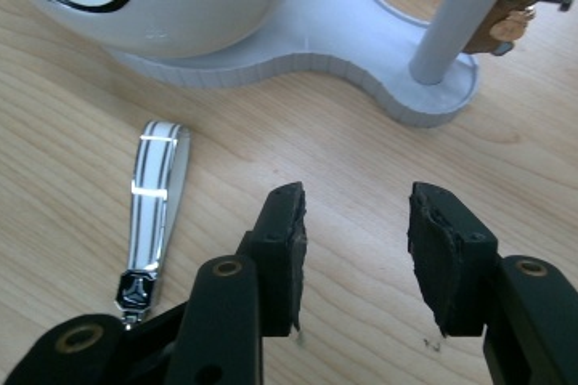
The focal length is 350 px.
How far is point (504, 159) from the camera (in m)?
0.196
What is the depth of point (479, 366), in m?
0.168
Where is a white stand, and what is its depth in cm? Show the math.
Location: (352, 39)
Edges: (124, 63), (476, 63)
Span in the image = 476 − 124 = 352 px
True span ≈ 19.4 cm
Depth = focal length × true span ÷ span in the image = 350 × 19.4 ÷ 352 = 19.3 cm
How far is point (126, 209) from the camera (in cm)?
17.4
